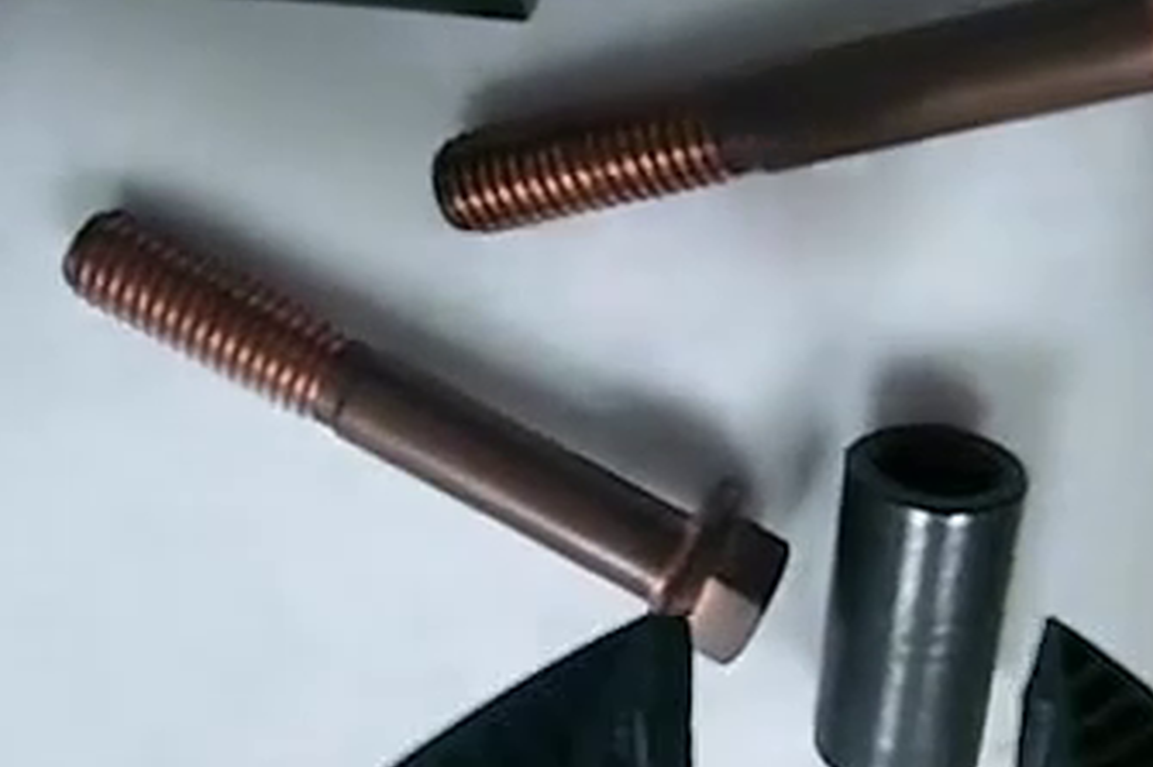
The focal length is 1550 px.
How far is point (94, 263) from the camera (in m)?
0.144
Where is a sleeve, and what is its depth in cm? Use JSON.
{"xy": [920, 607], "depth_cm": 14.4}
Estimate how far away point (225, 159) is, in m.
0.147
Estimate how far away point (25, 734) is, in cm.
17.9
